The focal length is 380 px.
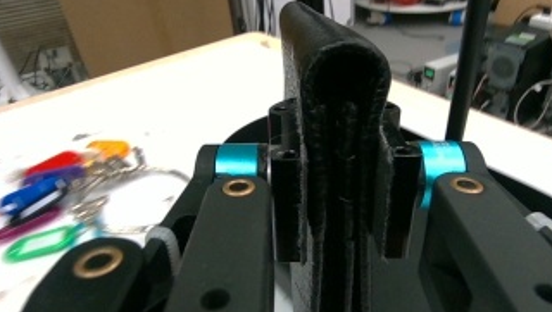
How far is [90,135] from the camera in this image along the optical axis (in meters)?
0.410

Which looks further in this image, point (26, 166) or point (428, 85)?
point (428, 85)

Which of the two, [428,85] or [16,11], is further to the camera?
[16,11]

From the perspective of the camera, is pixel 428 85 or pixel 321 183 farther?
pixel 428 85

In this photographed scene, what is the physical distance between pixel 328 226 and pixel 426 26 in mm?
2905

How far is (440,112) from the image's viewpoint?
1.253 feet

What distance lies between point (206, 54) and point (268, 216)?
565 millimetres

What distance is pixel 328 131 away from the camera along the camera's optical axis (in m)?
0.089

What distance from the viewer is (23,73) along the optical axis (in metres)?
2.219

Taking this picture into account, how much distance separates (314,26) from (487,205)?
0.064 metres

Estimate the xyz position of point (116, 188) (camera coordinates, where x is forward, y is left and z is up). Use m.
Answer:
(0.326, 0.134, -0.028)

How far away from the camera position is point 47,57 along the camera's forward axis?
89.83 inches

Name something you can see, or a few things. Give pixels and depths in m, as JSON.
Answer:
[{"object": "wallet", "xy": [337, 107], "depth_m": 0.088}]

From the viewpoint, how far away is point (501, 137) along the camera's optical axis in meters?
0.346

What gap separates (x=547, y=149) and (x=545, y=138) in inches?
0.81

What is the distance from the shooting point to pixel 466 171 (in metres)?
0.083

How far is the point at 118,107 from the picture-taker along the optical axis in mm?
461

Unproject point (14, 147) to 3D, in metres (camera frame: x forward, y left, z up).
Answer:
(0.406, 0.270, 0.009)
